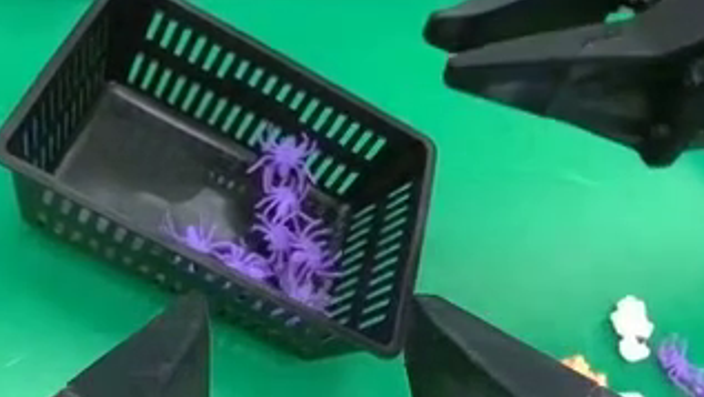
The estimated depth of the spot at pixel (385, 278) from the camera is 28.5 cm.
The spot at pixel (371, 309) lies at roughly 27.7 cm from the camera.
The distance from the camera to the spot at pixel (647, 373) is 40.0 cm.
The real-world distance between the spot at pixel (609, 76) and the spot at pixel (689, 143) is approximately 4.0 cm.
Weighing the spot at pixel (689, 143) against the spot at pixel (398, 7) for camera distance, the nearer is the spot at pixel (689, 143).
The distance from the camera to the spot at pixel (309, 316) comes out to 24.7 cm.
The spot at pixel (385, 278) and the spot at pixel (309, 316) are 4.7 cm apart.
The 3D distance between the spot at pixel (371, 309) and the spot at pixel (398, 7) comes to 25.3 cm.
